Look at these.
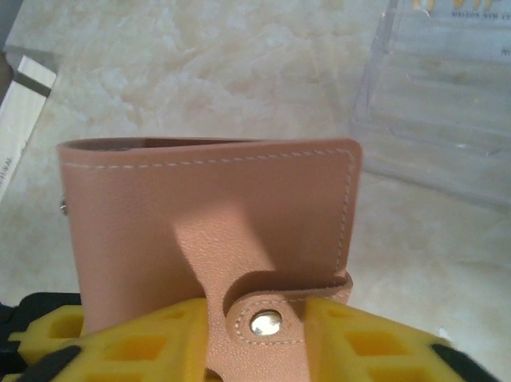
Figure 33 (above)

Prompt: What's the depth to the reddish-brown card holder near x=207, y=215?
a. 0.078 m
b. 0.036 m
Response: a

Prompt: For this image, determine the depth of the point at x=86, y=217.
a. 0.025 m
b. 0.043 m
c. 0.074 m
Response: c

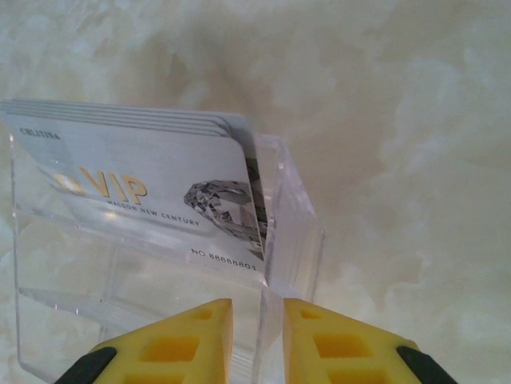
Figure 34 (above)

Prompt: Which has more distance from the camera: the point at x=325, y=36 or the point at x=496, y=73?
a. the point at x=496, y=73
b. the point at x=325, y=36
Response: b

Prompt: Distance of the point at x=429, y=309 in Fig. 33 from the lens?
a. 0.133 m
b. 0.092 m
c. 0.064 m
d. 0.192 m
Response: d

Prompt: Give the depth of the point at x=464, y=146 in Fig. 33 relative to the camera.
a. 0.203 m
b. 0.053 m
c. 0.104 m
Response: a

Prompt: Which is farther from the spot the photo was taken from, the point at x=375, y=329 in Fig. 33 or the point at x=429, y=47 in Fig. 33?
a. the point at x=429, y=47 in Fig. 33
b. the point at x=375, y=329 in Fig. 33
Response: a

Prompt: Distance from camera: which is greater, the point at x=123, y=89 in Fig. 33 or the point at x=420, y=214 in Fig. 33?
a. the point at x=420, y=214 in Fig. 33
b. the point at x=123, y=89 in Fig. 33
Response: b

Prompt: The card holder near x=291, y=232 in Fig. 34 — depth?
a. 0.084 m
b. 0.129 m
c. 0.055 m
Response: b

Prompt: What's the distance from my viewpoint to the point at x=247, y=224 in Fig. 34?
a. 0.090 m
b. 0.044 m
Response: a

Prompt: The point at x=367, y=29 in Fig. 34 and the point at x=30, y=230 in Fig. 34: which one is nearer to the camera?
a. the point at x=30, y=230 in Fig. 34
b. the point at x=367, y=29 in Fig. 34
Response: b

